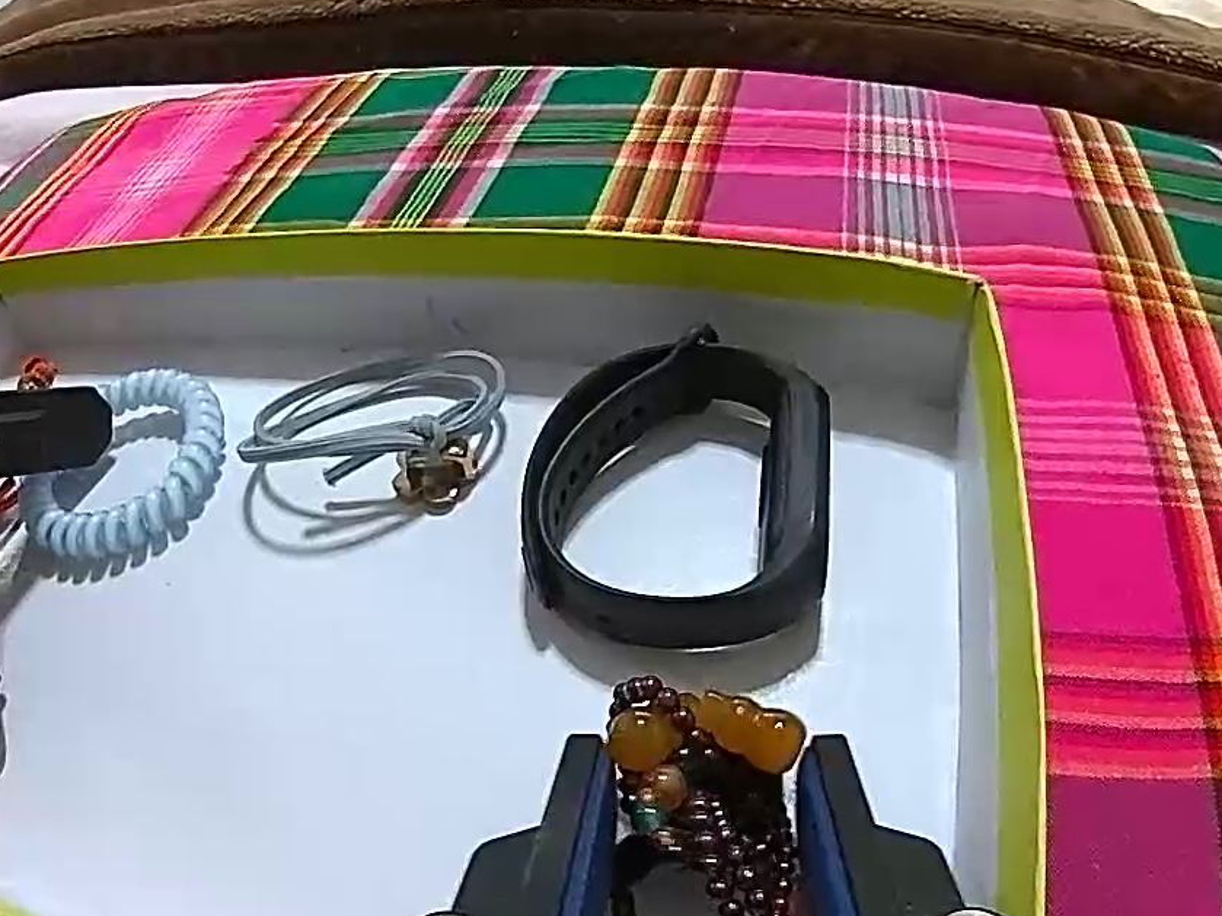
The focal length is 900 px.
If only the left half of the picture were blacked out, would the blue coil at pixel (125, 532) be mostly blacked out too?
Answer: yes
If this photo were placed immediately to the left of another photo, would the tray at pixel (271, 736) be closer to the join than to this photo's outer edge?
Answer: no
